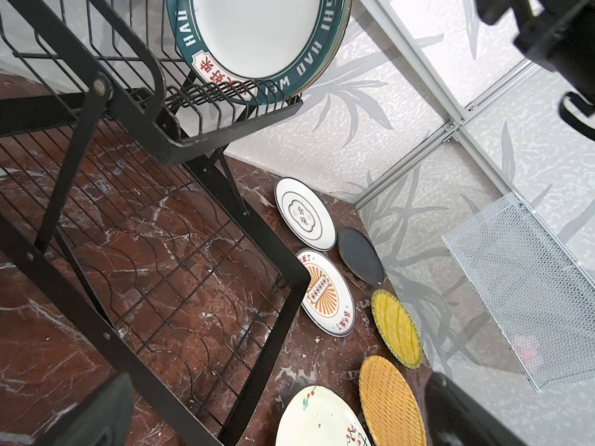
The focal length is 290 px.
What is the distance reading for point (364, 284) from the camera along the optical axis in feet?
2.50

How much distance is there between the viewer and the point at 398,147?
90.7 cm

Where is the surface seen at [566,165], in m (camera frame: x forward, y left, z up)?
(0.715, -0.615, 0.124)

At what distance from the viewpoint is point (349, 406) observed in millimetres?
477

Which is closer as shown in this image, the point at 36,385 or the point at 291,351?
the point at 36,385

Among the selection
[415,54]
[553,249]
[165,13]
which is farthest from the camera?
[553,249]

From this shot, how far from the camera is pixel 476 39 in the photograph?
0.69m

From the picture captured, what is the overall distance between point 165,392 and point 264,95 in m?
0.30

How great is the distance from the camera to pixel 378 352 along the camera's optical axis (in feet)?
2.12

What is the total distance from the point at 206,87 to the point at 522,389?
0.87 m

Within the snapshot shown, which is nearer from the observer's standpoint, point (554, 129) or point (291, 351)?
point (291, 351)

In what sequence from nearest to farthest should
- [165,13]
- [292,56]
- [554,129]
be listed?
[292,56], [165,13], [554,129]

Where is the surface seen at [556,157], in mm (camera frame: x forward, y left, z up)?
(729, -606, 145)

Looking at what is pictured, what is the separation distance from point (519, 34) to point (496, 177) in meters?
0.70

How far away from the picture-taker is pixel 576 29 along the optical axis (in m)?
0.19

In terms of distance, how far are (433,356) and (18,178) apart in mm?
951

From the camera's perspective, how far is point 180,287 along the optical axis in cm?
40.0

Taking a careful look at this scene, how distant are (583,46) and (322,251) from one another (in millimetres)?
548

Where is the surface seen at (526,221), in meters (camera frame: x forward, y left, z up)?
(0.712, -0.527, 0.003)

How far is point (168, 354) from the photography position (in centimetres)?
34.3

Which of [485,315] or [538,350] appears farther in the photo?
[485,315]

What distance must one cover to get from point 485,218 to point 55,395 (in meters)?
0.86

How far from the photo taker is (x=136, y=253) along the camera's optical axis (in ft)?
1.25
